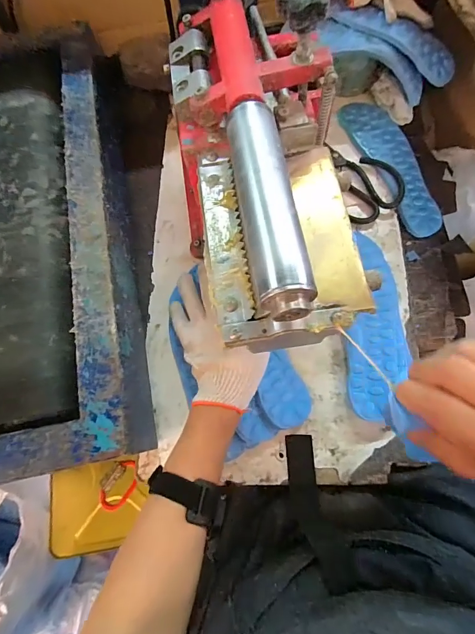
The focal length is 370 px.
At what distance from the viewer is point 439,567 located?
349mm

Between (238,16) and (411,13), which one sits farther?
(411,13)

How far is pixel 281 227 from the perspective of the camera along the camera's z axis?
0.25m

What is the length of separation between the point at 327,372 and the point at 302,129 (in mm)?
289

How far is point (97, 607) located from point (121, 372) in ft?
0.60

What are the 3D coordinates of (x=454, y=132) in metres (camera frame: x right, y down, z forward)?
(0.379, -0.322, 0.617)

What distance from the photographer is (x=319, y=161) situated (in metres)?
0.32

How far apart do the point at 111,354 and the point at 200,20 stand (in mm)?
332

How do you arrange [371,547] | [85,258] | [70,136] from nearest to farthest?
[371,547] < [85,258] < [70,136]

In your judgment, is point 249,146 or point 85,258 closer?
point 249,146

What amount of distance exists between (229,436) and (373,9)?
57.9 cm

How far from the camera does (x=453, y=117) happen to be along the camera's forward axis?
2.004 feet

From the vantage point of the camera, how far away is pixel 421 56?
1.565 ft

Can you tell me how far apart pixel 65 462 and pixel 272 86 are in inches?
15.12

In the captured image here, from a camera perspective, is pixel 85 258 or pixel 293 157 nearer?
pixel 293 157

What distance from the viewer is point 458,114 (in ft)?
1.97

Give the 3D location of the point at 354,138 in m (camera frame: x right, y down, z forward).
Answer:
(0.181, -0.277, 0.550)

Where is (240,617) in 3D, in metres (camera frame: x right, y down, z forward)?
(0.003, 0.275, 0.357)

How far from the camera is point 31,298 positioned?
42.0 centimetres

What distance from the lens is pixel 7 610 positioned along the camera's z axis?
2.008 ft

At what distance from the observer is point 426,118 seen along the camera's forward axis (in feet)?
2.17

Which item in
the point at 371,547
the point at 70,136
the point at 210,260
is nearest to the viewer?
the point at 210,260

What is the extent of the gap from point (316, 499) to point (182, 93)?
0.45 metres
